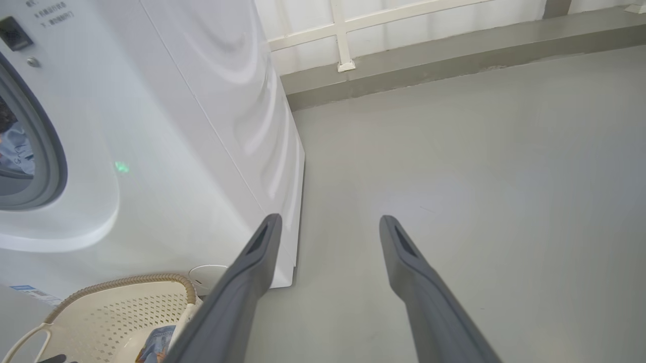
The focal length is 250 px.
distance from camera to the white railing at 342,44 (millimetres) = 804
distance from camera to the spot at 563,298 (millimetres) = 298
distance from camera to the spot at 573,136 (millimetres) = 483
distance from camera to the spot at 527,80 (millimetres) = 663
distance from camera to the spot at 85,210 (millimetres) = 301
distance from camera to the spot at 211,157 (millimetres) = 245
